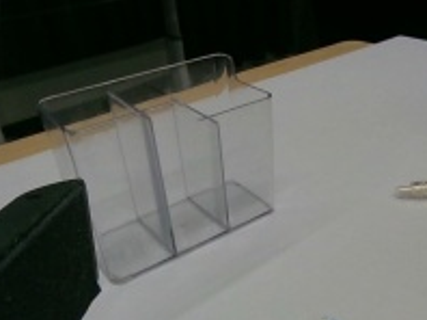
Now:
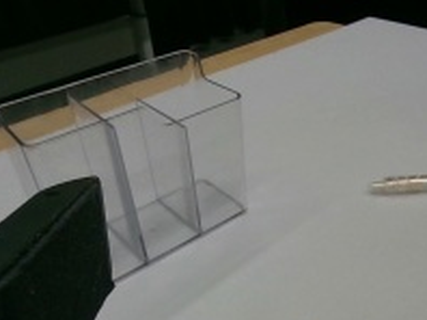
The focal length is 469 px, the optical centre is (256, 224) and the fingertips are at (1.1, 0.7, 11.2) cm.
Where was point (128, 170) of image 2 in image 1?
[162, 165]
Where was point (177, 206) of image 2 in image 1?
[207, 204]
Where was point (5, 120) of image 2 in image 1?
[48, 111]
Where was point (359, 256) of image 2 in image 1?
[384, 255]
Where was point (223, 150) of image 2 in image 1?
[253, 153]
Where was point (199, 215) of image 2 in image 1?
[227, 213]
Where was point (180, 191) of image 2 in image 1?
[210, 190]
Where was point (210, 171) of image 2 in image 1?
[240, 173]
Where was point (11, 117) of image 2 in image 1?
[54, 109]
